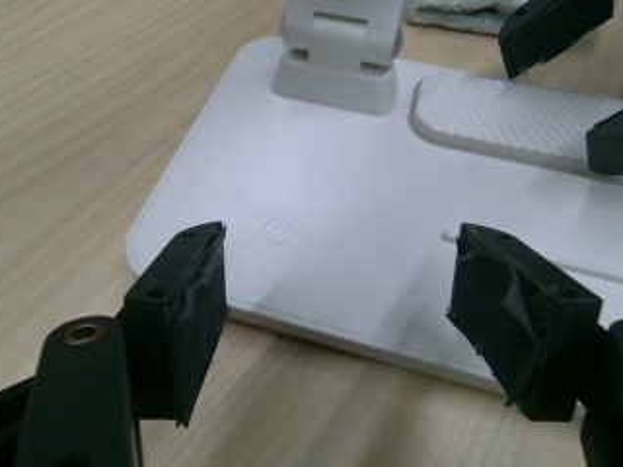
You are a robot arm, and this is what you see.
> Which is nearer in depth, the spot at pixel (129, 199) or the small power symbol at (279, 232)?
The small power symbol at (279, 232)
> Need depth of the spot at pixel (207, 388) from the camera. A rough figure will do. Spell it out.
One hundred fifteen millimetres
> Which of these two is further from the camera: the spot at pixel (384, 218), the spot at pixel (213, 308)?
The spot at pixel (384, 218)
